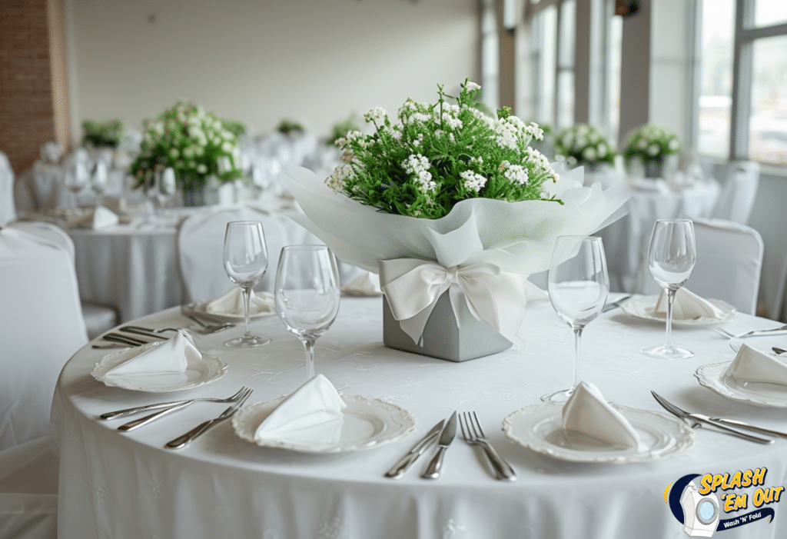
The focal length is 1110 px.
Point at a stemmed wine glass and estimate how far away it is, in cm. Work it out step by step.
Location: (577, 291)
Opposite edges: (566, 400), (582, 236)
Apparent size = √((582 − 566)² + (400 − 236)²) = 165 px
True size ≈ 21.1 cm
Depth = focal length × true size ÷ apparent size = 1110 × 21.1 ÷ 165 = 141.9 cm
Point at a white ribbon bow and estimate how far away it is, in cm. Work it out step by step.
Location: (460, 287)
Opposite edges: (380, 284), (526, 302)
Apparent size = √((526 − 380)² + (302 − 284)²) = 147 px
True size ≈ 21.5 cm
Depth = focal length × true size ÷ apparent size = 1110 × 21.5 ÷ 147 = 162.3 cm
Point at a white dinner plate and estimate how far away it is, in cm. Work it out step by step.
Location: (589, 448)
Opposite edges: (503, 430), (693, 440)
Apparent size = √((693 − 503)² + (440 − 430)²) = 190 px
True size ≈ 22.8 cm
Depth = focal length × true size ÷ apparent size = 1110 × 22.8 ÷ 190 = 133.2 cm
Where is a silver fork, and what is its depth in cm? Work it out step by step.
Location: (167, 404)
Opposite edges: (100, 415), (247, 389)
Apparent size = √((247 − 100)² + (415 − 389)²) = 149 px
True size ≈ 19.1 cm
Depth = focal length × true size ÷ apparent size = 1110 × 19.1 ÷ 149 = 142.3 cm
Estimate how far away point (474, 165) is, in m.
1.603
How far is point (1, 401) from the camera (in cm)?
206.5
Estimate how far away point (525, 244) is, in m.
1.614
